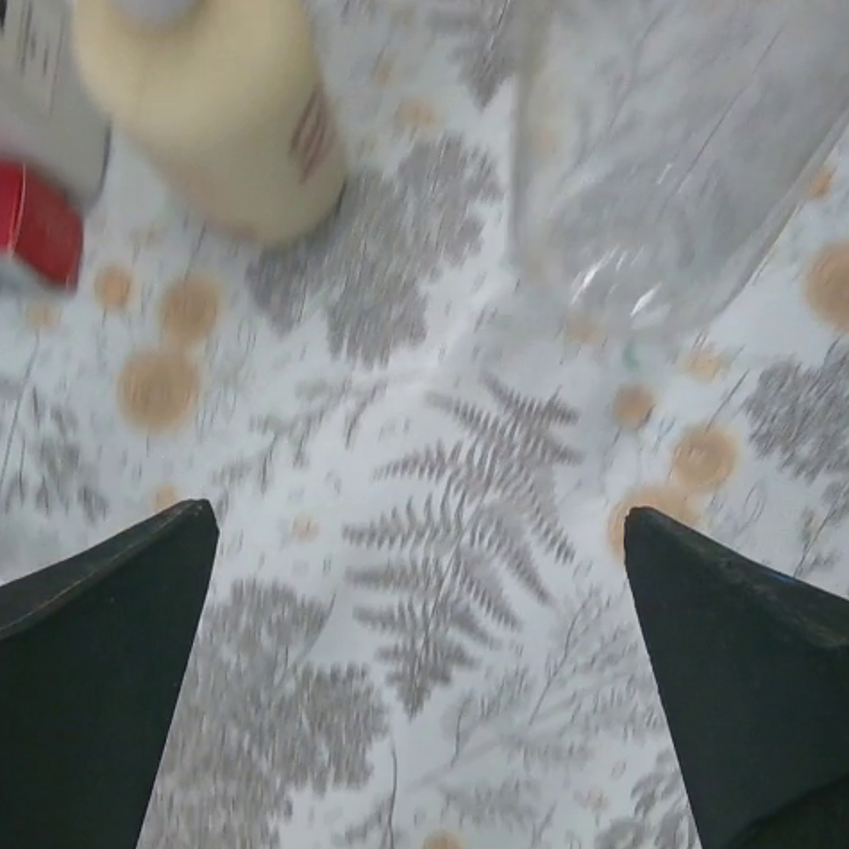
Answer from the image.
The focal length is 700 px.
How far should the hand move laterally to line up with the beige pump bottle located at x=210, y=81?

6.5 cm left

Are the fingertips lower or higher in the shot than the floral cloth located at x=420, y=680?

higher

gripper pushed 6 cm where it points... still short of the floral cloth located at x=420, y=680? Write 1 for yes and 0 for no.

0

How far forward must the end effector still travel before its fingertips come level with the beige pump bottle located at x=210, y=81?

13.8 cm

